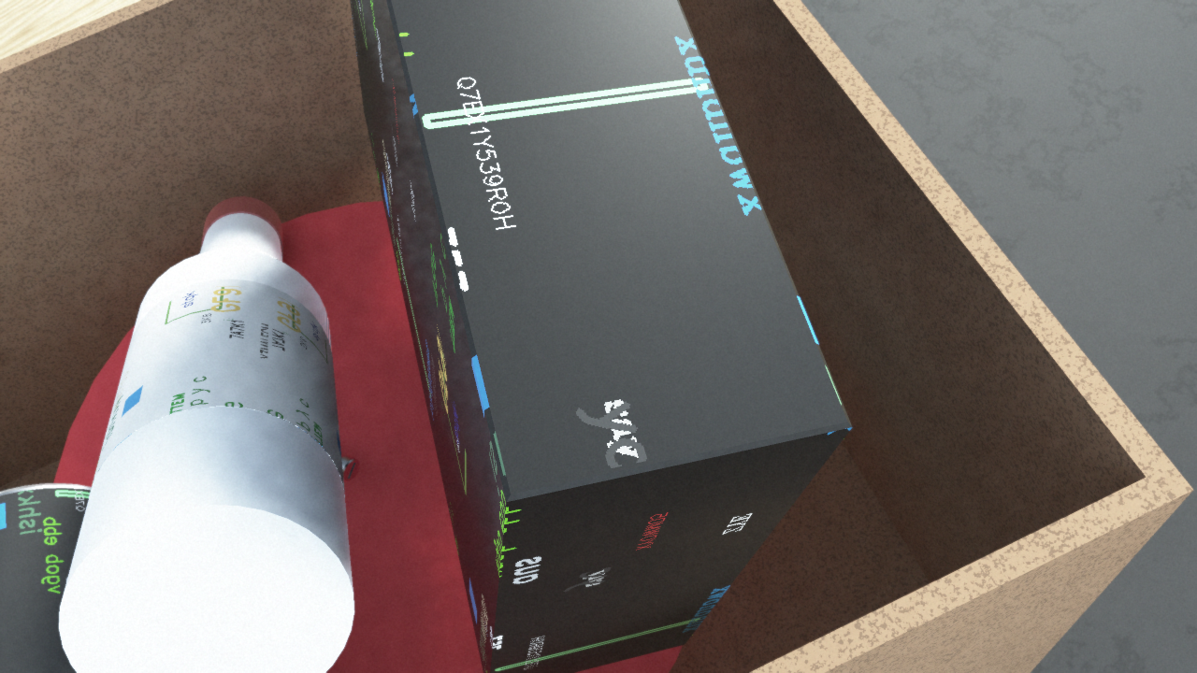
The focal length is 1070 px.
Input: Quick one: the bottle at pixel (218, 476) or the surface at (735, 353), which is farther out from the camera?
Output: the bottle at pixel (218, 476)
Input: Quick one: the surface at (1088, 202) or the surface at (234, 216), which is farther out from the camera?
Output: the surface at (1088, 202)
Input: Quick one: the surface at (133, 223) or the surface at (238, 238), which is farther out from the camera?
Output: the surface at (133, 223)
